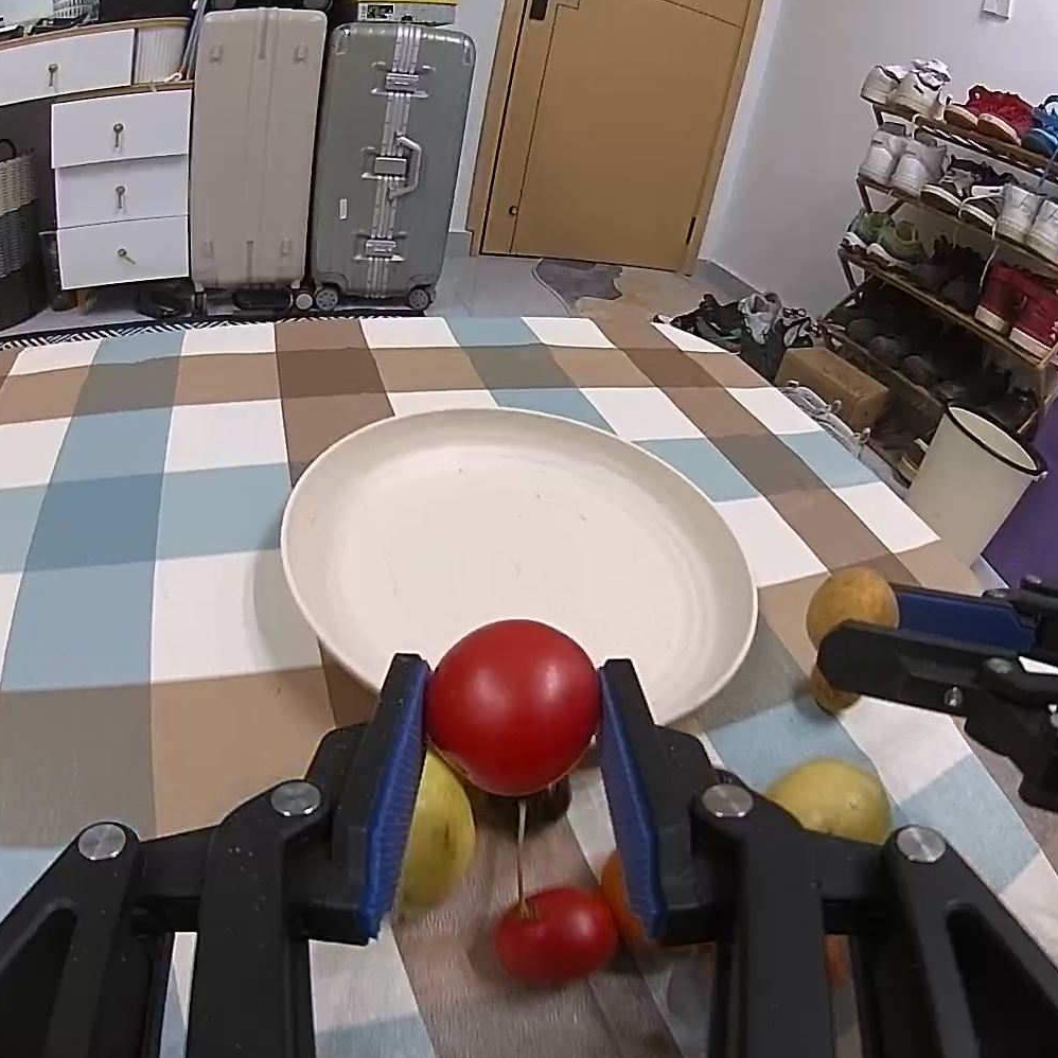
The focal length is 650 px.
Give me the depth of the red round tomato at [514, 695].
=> ~10.5 centimeters
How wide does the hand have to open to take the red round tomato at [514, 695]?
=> ~3.0 centimeters
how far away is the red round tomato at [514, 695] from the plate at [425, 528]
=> ~19.3 centimeters
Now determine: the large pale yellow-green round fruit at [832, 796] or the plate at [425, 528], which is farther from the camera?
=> The plate
